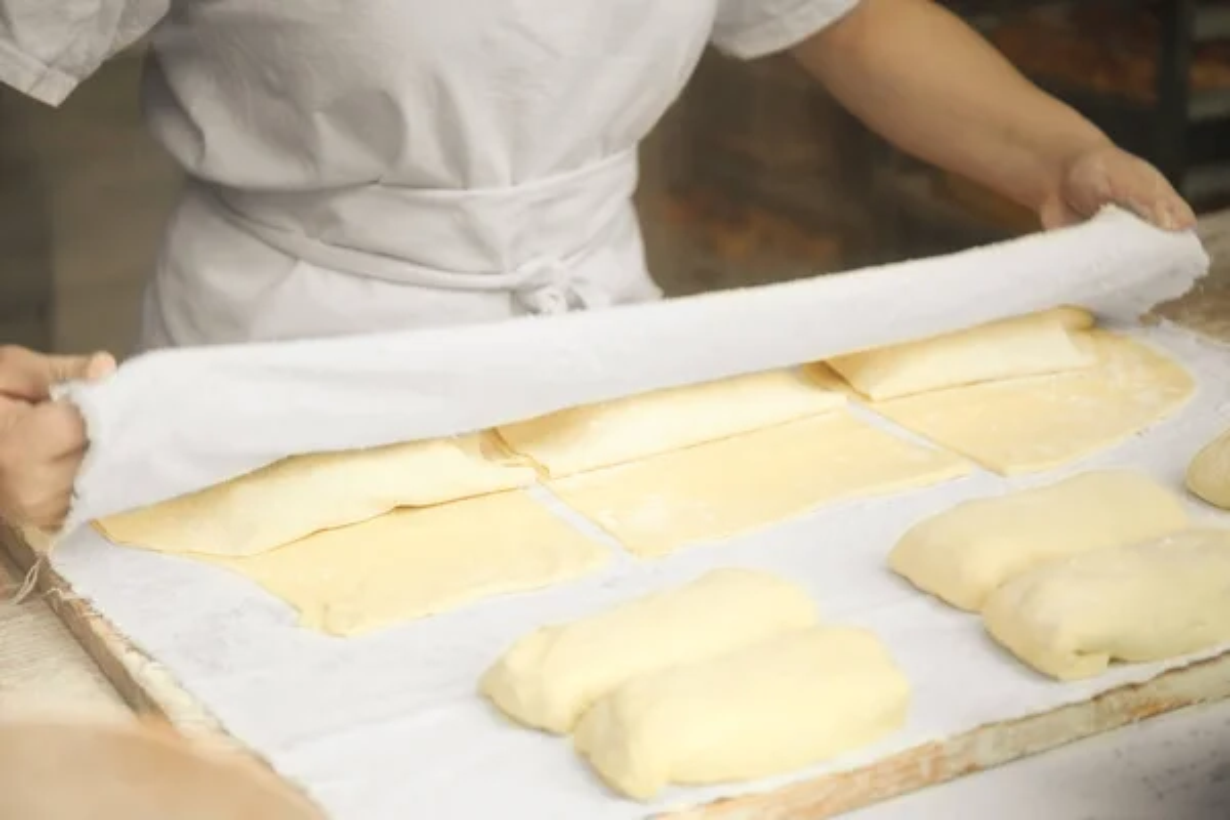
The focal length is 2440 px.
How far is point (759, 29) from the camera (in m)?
1.79
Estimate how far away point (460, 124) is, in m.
1.48
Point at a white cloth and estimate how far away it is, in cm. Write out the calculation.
Position in the image: (577, 357)
Edge pixels: (93, 439), (1200, 251)
Size in pixels = √((1200 - 93)² + (439 - 251)²) = 1123 px
Physical size ≈ 66.0 cm
Depth = focal length · physical size / size in pixels = 2440 · 66.0 / 1123 = 143.4 cm
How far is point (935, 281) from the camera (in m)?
1.57
